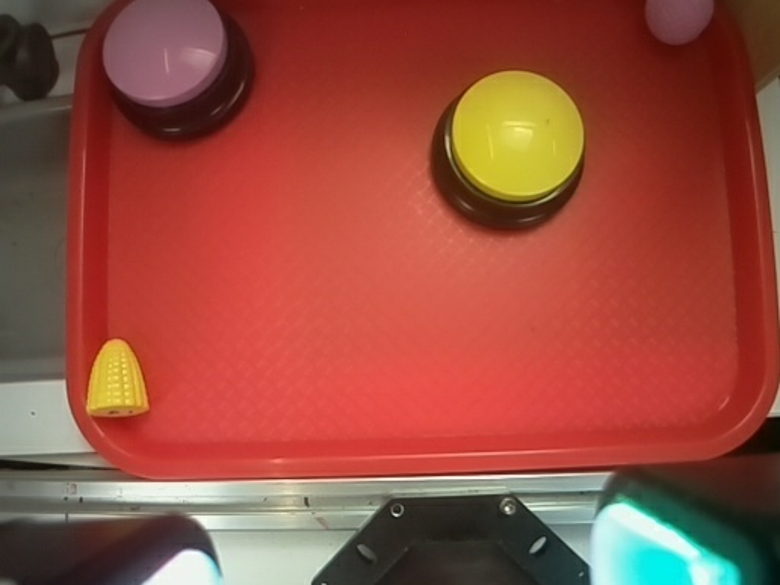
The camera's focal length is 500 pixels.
(1) Any idea how wide the corn cob is?
1) 0.8 inches 2) 0.4 inches 3) 0.5 inches 4) 1.2 inches
Solution: 4
(2) For this image, determine the depth of the corn cob.
1) 1.2 inches 2) 5.4 inches 3) 11.7 inches 4) 2.5 inches
Solution: 3
(3) The corn cob, length end to end?
1) 1.9 inches 2) 1.2 inches
Solution: 1
